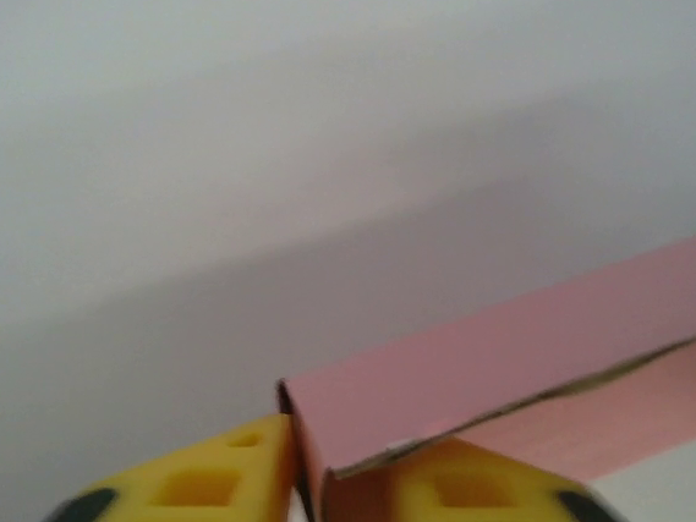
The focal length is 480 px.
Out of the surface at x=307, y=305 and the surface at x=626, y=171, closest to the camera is the surface at x=307, y=305.
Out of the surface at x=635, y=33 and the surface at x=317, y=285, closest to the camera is the surface at x=317, y=285.
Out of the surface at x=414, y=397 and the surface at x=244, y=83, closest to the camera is the surface at x=414, y=397.
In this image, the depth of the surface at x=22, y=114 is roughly 8.4 in.
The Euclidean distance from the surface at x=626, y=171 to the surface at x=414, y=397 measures 9.5 in.
